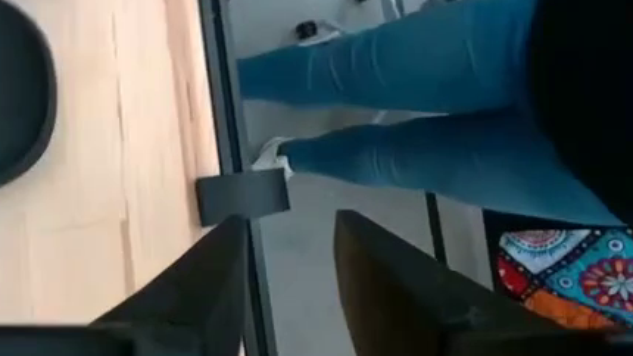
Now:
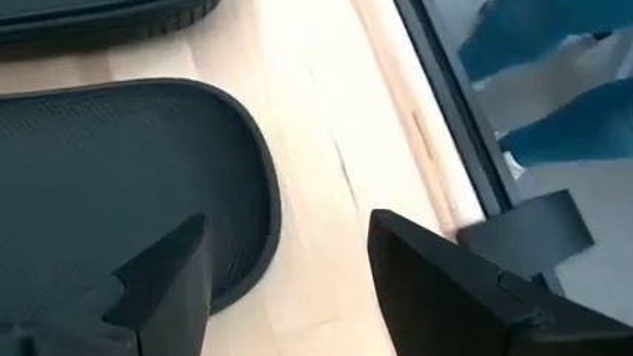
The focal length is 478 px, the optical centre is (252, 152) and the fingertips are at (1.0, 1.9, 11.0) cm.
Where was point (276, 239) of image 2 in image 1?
[43, 145]
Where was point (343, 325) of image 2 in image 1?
[89, 229]
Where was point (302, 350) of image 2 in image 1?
[50, 245]
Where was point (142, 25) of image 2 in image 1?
out of view
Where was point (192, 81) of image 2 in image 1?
out of view
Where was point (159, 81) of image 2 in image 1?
out of view
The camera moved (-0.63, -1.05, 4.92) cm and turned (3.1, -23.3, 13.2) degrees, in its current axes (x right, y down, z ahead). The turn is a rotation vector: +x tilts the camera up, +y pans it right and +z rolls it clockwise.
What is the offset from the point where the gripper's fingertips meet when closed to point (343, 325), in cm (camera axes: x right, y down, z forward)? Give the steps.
In image 1: (89, 229)
Lens distortion: small
With the camera's turn undone = (89, 229) rotated by (-3.1, 23.3, -13.2) degrees = (311, 264)
Shift in y = 264 - 325 = -61 px
Pixels from centre = 264 - 152 = 112 px
Depth = (focal length * move down - pixels from centre * move ahead) / shift = (478 * (-1.05) - 112 * 4.92) / (-61) = (-501.9 - 551.04) / (-61) = -1052.94 / (-61) = 17.3 cm
Right of the camera = (x - centre x) * depth / focal length = (343 - 252) * 17.3 / 478 = 3.3 cm
Down from the camera = (y - centre y) * depth / focal length = (325 - 152) * 17.3 / 478 = 6.3 cm
Offset = (right, down, depth) - fingertips = (3.3, 6.3, 17.3) - (1.0, 1.9, 11.0) = (2.3, 4.4, 6.3) cm
Is that point where the fingertips would close? no
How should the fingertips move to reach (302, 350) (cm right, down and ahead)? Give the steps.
In image 1: (50, 245)
Lens distortion: small
With the camera's turn undone = (50, 245) rotated by (-3.1, 23.3, -13.2) degrees = (280, 284)
Shift in y = 284 - 350 = -66 px
Pixels from centre = 284 - 152 = 132 px
Depth = (focal length * move down - pixels from centre * move ahead) / shift = (478 * (-1.05) - 132 * 4.92) / (-66) = (-501.9 - 649.44) / (-66) = -1151.34 / (-66) = 17.4 cm
Right of the camera = (x - centre x) * depth / focal length = (302 - 252) * 17.4 / 478 = 1.8 cm
Down from the camera = (y - centre y) * depth / focal length = (350 - 152) * 17.4 / 478 = 7.2 cm
Offset = (right, down, depth) - fingertips = (1.8, 7.2, 17.4) - (1.0, 1.9, 11.0) = (0.8, 5.3, 6.4) cm
Is that point where the fingertips would close? no
